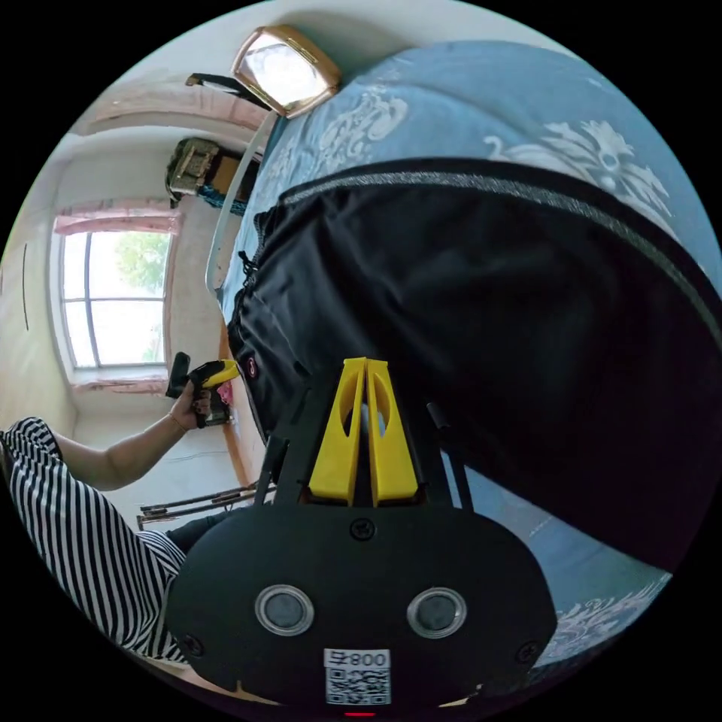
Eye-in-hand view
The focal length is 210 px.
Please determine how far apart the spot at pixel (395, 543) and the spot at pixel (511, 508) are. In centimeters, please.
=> About 15.6 centimeters, straight-line.
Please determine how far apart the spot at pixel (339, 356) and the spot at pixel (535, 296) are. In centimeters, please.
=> About 18.6 centimeters, straight-line.
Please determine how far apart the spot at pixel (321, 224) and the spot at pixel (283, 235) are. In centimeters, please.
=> About 12.2 centimeters, straight-line.
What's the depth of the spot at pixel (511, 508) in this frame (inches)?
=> About 4.8 inches from the camera.
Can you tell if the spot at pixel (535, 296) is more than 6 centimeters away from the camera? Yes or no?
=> yes
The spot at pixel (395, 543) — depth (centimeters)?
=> It's about 4.1 centimeters away.
